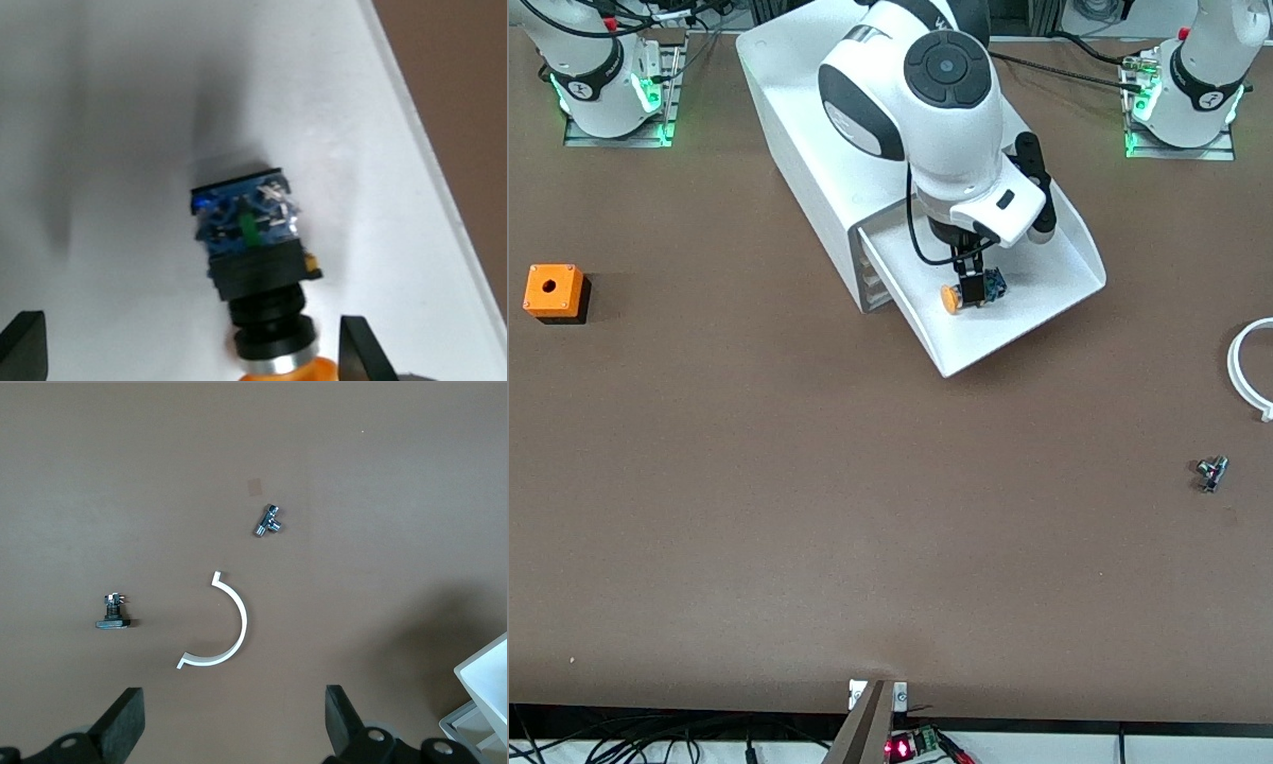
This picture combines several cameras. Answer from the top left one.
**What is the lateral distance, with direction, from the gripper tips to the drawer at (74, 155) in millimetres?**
51 to the left

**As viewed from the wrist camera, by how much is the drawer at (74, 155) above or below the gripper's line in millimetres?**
51 up

